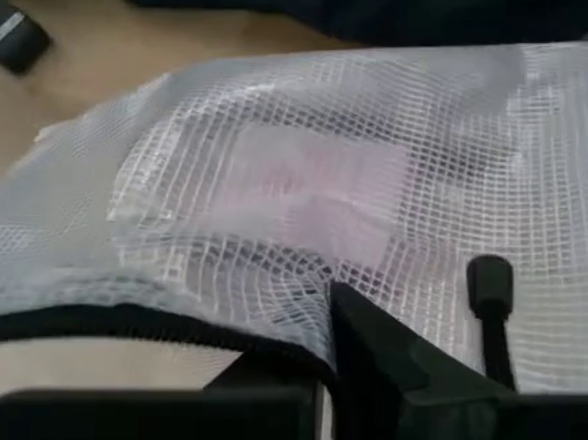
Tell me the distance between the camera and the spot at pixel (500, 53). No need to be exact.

9 inches

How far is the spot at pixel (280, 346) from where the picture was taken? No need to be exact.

3 inches

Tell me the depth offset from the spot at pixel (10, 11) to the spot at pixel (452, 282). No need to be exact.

-4 inches

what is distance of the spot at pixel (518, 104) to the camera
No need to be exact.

9 inches

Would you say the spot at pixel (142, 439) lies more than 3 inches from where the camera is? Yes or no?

no

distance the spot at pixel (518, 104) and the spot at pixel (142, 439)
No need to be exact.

10 inches

